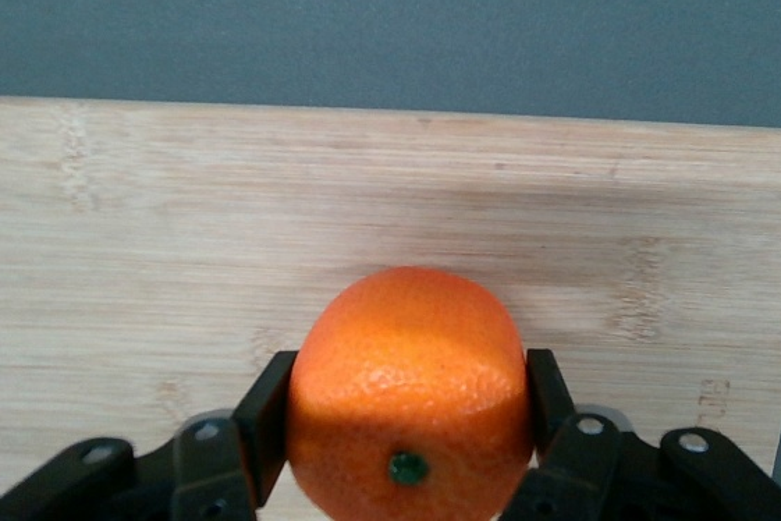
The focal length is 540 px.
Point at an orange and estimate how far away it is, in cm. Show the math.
Location: (409, 396)
Edges: (290, 394), (526, 394)
Size in pixels = 526 - 290 = 236 px
True size ~ 5.8 cm
Distance from the camera = focal length * true size / size in pixels = 540 * 5.8 / 236 = 13.3 cm
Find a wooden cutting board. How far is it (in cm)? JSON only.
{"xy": [181, 238], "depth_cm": 17.6}
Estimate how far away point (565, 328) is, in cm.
17.8
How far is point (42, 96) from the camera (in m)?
0.18
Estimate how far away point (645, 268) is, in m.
0.17
